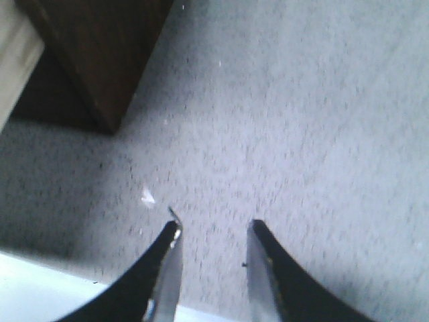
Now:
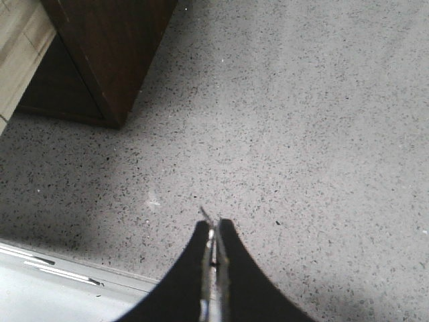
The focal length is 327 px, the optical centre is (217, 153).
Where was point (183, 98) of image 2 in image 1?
[178, 102]
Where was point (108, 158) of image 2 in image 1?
[101, 165]
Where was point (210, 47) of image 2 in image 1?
[207, 50]
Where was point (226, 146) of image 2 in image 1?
[221, 154]
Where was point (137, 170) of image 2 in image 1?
[130, 178]
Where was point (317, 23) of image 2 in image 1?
[318, 25]
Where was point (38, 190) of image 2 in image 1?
[30, 197]
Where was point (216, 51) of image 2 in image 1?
[213, 54]
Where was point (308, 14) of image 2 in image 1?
[309, 15]
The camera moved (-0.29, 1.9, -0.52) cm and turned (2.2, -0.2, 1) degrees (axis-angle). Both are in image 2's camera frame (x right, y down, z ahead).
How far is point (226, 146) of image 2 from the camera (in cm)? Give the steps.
Same point in image 1: (221, 154)
Lens distortion: small
Corrected for the turn = (221, 154) rotated by (-2.2, 0.2, -1) degrees = (222, 166)
Parallax in y = 166 − 146 = 20 px
Pixels from centre = 166 − 153 = 13 px
Depth = (focal length × move down − pixels from centre × move ahead) / parallax = (327 × 1.9 − 13 × (-0.52)) / 20 = (621.3 − (-6.76)) / 20 = 628.06 / 20 = 31.4 cm
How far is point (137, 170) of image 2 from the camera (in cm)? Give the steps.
Same point in image 1: (130, 178)
Lens distortion: small
Corrected for the turn = (130, 178) rotated by (-2.2, 0.2, -1) degrees = (131, 192)
Parallax in y = 192 − 170 = 22 px
Pixels from centre = 192 − 153 = 39 px
Depth = (focal length × move down − pixels from centre × move ahead) / parallax = (327 × 1.9 − 39 × (-0.52)) / 22 = (621.3 − (-20.28)) / 22 = 641.58 / 22 = 29.2 cm
